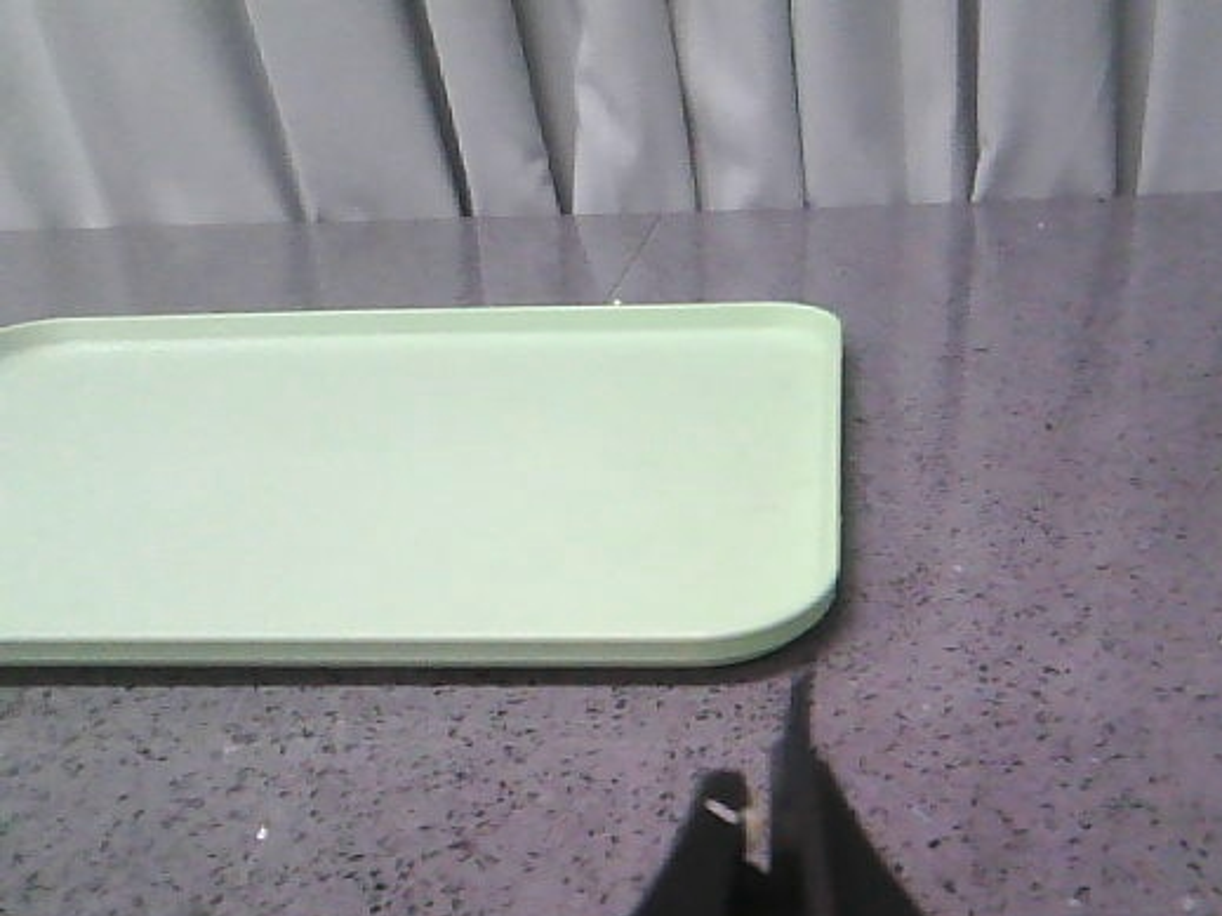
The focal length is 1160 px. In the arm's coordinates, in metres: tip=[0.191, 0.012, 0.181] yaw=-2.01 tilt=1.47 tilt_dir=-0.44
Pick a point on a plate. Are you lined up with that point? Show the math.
Plate: at (427, 483)
Where the gripper would land if lowered vertically: below the image
Error right in the image ~ -0.112 m
Error up in the image ~ 0.255 m
Image right, in the arm's axes = (cos(yaw), sin(yaw)) = (cos(-2.01), sin(-2.01)) = (-0.425, -0.905)
Image up, in the arm's axes = (-sin(yaw), cos(yaw)) = (0.905, -0.425)
Move = error right * image right + error up * image up = -0.112 * (-0.425, -0.905) + 0.255 * (0.905, -0.425) = (0.278, -0.007) m
Goal = tip + move = (0.191, 0.012) + (0.278, -0.007) = (0.469, 0.005) m
Length of the move = sqrt(0.278**2 + (-0.007)**2) = 0.278 m
Lined up (within 0.02 m)? 0.278 >= 0.02, so no
